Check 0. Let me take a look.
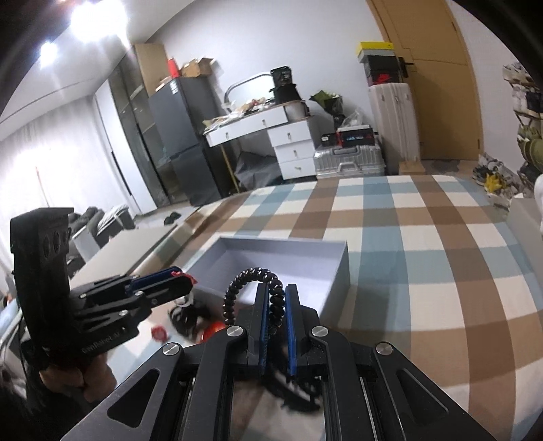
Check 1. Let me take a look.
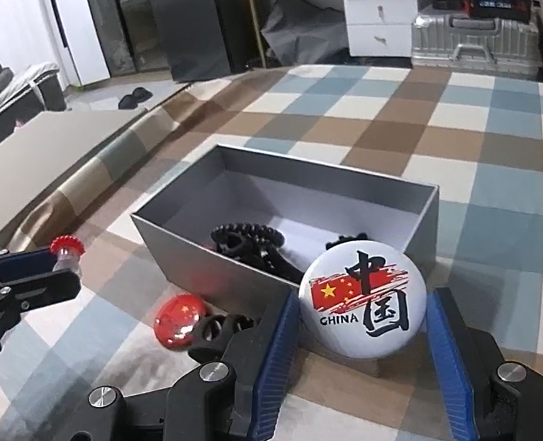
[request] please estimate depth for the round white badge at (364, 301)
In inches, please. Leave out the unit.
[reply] 4.6
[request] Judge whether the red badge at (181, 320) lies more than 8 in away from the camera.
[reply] yep
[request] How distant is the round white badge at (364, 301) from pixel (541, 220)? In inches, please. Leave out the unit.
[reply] 8.6
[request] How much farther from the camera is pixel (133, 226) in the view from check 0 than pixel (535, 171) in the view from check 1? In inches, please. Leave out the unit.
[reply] 50.1
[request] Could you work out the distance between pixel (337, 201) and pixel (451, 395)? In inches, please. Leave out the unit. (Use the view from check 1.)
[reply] 7.9
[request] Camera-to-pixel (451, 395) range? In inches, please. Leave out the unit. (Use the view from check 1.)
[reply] 3.0
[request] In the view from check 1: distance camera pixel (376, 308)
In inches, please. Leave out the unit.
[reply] 4.5
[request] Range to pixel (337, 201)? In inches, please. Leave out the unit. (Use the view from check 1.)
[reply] 10.6
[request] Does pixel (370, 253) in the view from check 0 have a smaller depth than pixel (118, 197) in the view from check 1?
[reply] yep
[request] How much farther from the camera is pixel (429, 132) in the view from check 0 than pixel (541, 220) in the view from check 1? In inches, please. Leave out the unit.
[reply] 45.9
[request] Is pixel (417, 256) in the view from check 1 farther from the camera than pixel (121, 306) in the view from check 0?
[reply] yep
